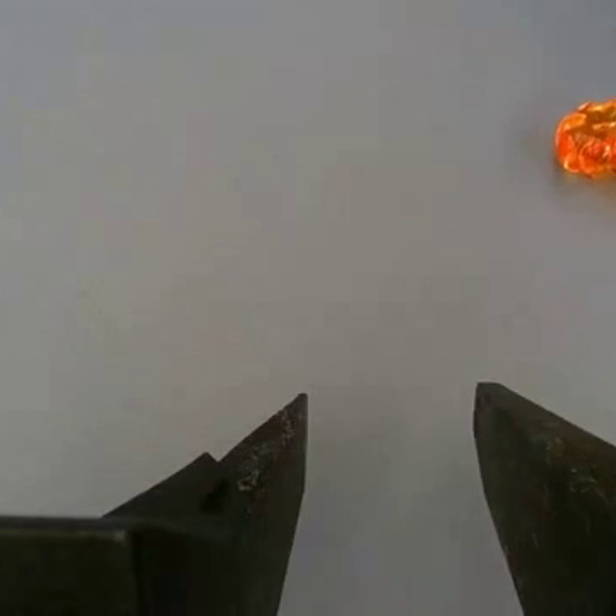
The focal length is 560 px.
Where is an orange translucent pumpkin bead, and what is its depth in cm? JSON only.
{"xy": [606, 134], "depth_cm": 14.7}
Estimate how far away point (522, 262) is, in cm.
14.9
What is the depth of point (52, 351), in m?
0.137
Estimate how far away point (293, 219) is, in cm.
15.0
